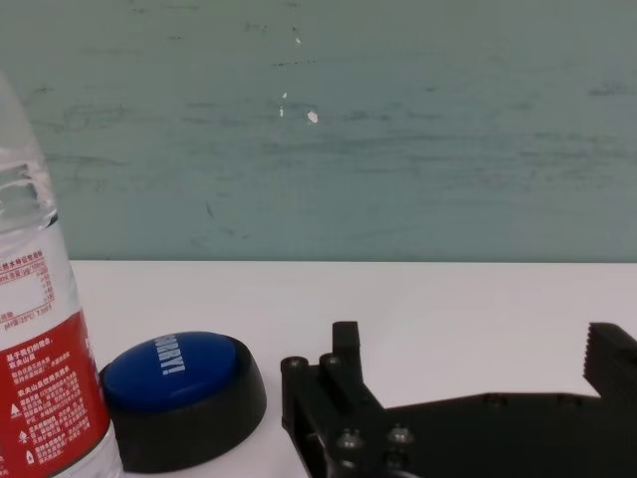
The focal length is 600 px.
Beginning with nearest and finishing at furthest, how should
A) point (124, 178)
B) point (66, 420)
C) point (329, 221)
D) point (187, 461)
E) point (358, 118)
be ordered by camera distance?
point (66, 420)
point (187, 461)
point (358, 118)
point (329, 221)
point (124, 178)

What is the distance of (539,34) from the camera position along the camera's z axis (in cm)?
41.9

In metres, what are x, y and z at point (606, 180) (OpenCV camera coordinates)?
(0.205, -0.049, 0.445)

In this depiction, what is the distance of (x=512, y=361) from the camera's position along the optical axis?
1.117 feet

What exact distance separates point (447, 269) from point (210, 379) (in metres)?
0.250

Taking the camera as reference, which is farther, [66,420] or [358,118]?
[358,118]

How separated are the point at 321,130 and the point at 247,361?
236mm

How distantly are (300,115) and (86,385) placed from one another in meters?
0.306

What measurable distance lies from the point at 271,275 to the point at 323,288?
0.190 feet

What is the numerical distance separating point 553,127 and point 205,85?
0.899 ft

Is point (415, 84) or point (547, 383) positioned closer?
point (547, 383)

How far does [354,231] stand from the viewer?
0.508m

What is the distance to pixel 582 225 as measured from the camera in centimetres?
46.2

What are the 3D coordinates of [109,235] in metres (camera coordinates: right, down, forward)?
(-0.207, -0.011, 0.576)

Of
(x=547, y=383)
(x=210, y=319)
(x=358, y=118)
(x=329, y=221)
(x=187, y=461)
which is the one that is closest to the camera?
(x=187, y=461)

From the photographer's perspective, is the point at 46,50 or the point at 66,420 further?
the point at 46,50

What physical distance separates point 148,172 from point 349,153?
186mm

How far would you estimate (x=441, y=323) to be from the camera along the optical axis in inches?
15.49

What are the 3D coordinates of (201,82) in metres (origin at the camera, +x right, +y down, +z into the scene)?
(-0.103, -0.135, 0.497)

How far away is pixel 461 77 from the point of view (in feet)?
1.450

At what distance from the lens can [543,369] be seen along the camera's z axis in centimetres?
32.9

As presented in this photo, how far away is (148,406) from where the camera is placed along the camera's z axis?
0.886 ft

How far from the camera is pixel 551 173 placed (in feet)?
1.482
